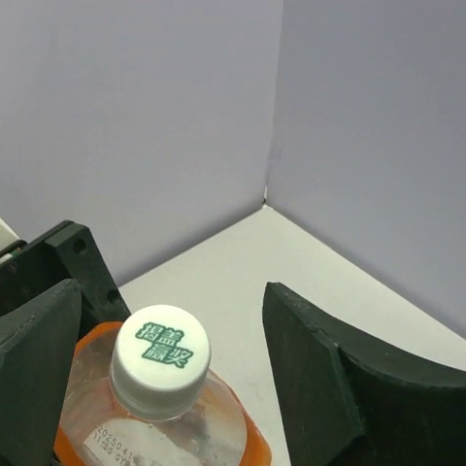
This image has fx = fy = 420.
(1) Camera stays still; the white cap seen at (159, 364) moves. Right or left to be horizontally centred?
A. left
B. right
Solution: B
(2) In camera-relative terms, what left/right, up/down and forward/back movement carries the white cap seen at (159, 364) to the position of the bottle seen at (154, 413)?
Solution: Left by 0.2 cm / down by 1.6 cm / forward by 0.3 cm
